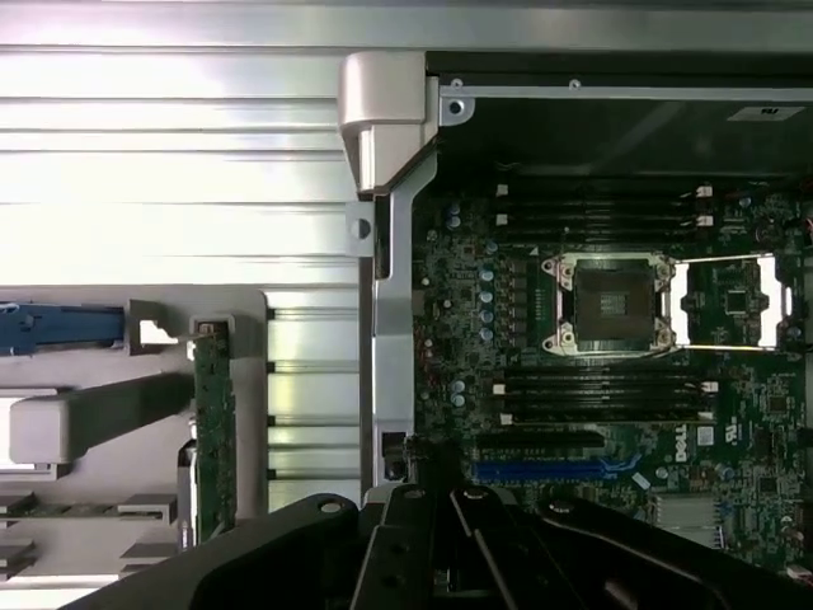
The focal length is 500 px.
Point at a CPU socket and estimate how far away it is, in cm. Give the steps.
Position in the image: (611, 295)
Opposite edges: (555, 305), (668, 305)
Span in pixels = 668 − 555 = 113 px
Physical span ≈ 8.1 cm
Distance from the camera = focal length × physical span / span in pixels = 500 × 8.1 / 113 = 35.8 cm
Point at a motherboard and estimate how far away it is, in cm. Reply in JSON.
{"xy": [611, 348], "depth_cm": 35.5}
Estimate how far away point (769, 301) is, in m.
0.311
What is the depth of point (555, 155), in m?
0.315
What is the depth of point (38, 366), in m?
0.364
